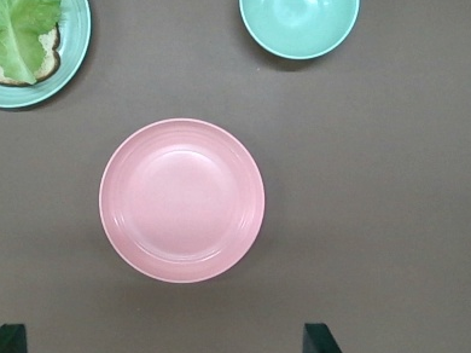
Along the approach vector, what's the offset from the TCP to the pink plate @ column 182, row 200? Measure in inches. Answer: about 16.4 inches
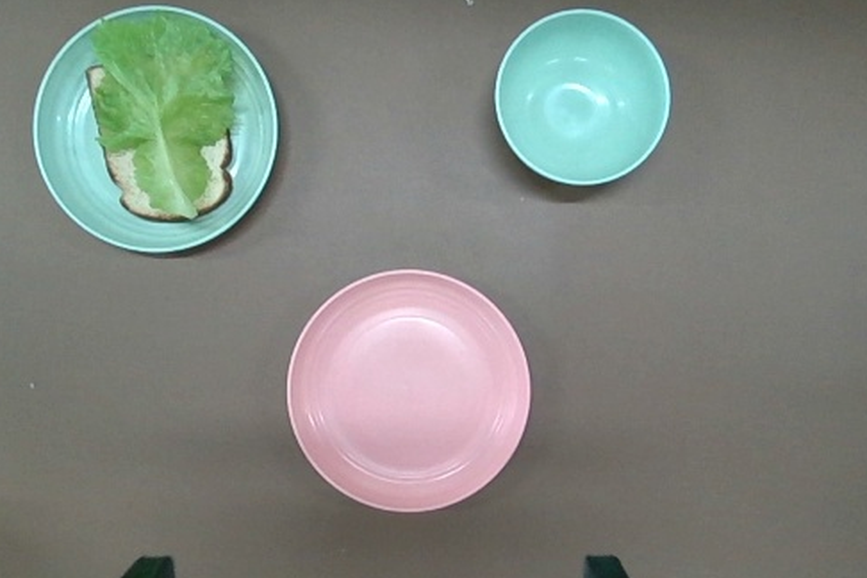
Along the approach vector, what's the offset from the TCP to the pink plate @ column 409, row 389? Measure in inches. Answer: about 16.4 inches
